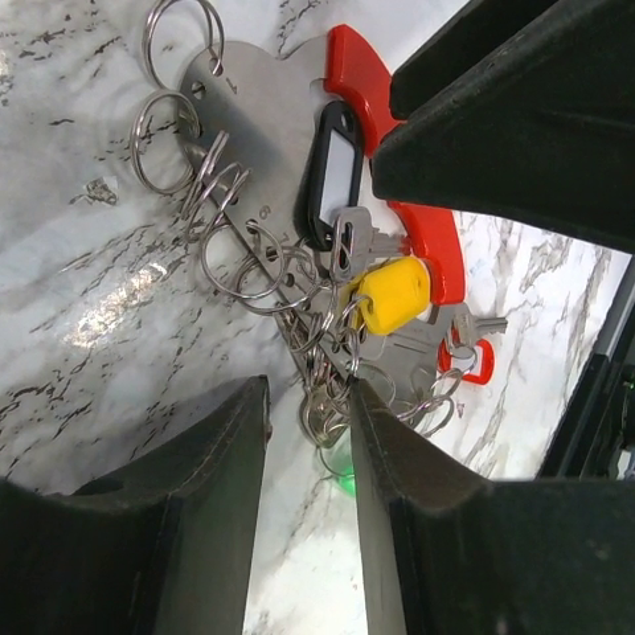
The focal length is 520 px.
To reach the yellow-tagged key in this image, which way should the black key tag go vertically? down
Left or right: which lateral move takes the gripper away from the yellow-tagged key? left
